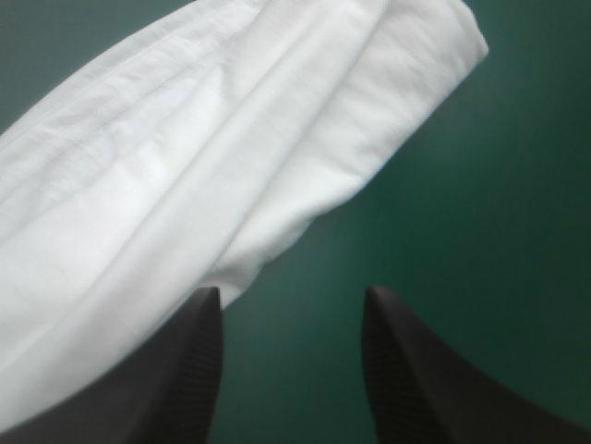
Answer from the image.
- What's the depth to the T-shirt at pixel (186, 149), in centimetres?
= 24.9
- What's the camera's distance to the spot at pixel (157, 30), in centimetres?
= 26.2
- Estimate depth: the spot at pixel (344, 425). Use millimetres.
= 261
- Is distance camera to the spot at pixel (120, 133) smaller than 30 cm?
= yes
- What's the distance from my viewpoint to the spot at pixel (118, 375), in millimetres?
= 77
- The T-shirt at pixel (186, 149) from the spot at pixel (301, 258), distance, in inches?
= 3.6
